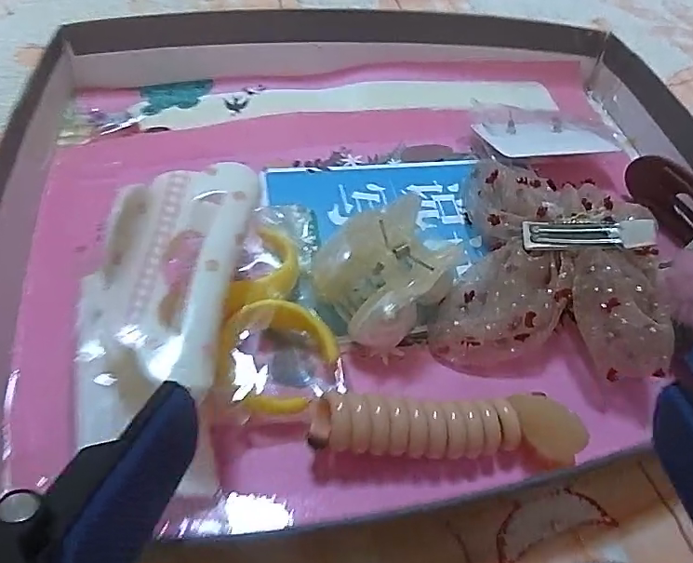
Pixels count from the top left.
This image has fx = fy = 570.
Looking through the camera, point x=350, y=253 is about 6.9 in away.
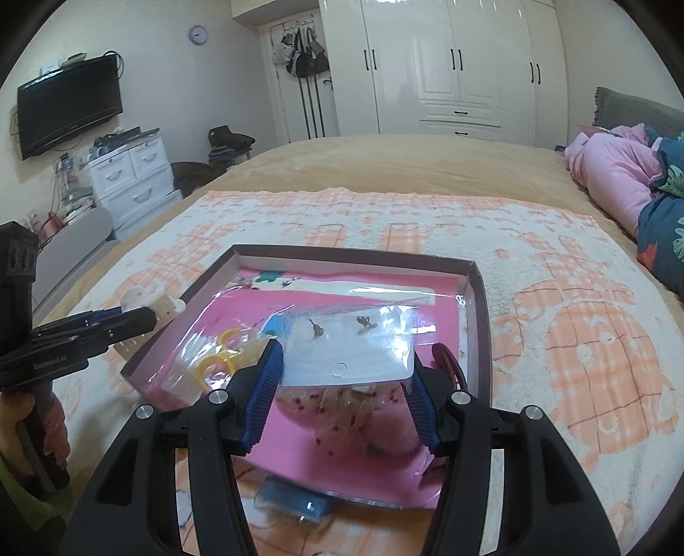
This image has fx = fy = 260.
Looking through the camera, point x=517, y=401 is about 6.1 in away.
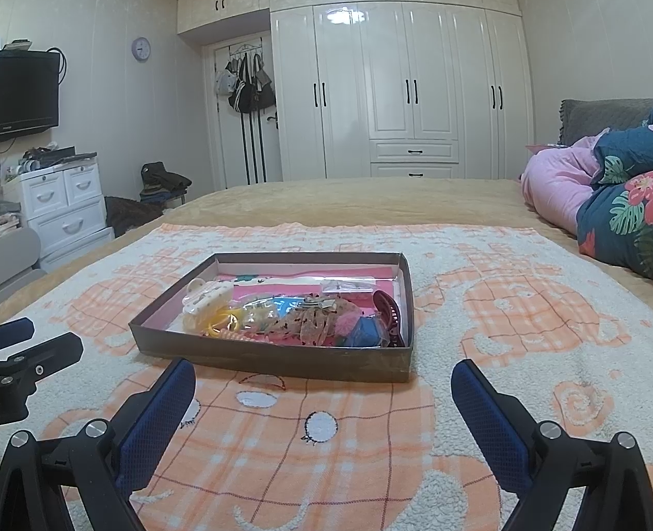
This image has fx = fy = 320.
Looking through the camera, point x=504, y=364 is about 10.0 in away.
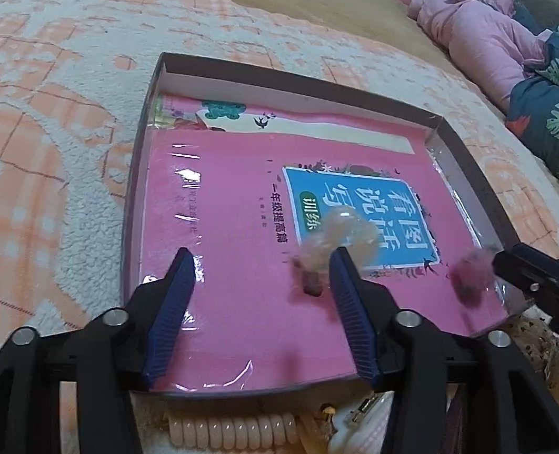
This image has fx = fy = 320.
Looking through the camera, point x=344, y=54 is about 16.1 in away.
